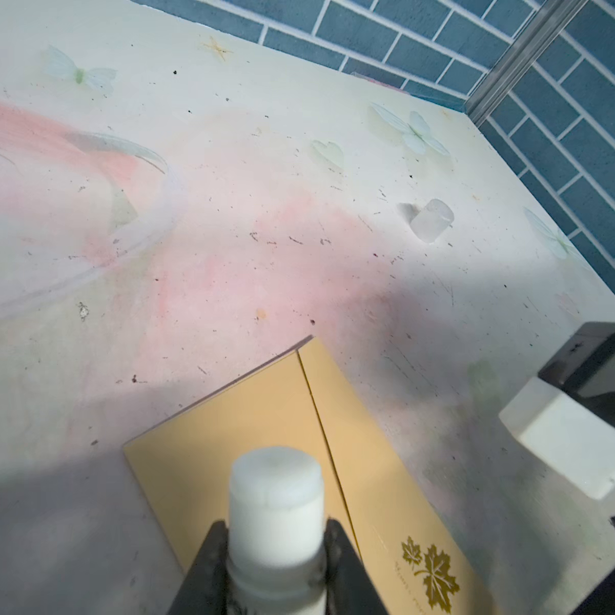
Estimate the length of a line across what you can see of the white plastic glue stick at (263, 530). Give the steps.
Physical size: about 2.2 cm
Edge pixels: (228, 531), (324, 530)
Size in pixels = sqrt((324 - 228)^2 + (531 - 530)^2) = 96 px
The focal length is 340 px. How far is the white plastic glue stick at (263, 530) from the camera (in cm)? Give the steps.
Depth = focal length * physical size / size in pixels = 340 * 2.2 / 96 = 7.8 cm
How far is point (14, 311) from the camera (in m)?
0.14
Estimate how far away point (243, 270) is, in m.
0.20
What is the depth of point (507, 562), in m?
0.18
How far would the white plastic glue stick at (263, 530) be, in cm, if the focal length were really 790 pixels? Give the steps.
Depth = focal length * physical size / size in pixels = 790 * 2.2 / 96 = 18.1 cm
